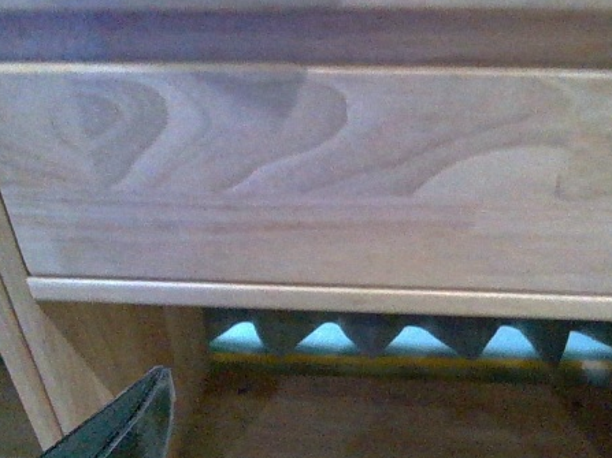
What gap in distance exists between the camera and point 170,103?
30.6cm

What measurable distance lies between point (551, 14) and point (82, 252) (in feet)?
1.00

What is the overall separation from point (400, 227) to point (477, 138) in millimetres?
68

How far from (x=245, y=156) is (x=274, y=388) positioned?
1.773ft

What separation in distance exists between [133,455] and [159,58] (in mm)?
248

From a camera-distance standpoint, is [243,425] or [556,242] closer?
[556,242]

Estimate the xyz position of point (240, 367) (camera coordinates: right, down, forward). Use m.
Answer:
(-0.099, 0.211, 0.827)

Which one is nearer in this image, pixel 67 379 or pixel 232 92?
pixel 232 92

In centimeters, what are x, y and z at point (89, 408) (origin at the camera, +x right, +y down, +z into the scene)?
(-18.3, 15.3, 46.6)

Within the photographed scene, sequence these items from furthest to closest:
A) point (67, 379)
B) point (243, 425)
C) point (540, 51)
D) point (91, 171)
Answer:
1. point (243, 425)
2. point (67, 379)
3. point (91, 171)
4. point (540, 51)

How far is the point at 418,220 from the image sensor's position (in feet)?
1.05

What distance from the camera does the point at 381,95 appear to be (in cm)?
28.7

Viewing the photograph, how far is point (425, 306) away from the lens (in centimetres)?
35.1

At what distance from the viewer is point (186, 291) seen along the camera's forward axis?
368 millimetres

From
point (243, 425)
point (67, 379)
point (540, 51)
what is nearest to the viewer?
point (540, 51)

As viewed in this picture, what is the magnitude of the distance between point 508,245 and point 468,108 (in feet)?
0.29

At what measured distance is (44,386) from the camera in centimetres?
42.6

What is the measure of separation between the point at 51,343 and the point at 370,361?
1.692 feet

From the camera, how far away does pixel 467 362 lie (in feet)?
2.64

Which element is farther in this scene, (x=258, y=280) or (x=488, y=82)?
(x=258, y=280)

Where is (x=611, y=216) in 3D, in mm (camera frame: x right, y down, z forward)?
(177, -7, 303)

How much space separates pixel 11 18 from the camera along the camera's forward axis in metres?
0.29

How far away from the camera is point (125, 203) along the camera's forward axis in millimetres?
340
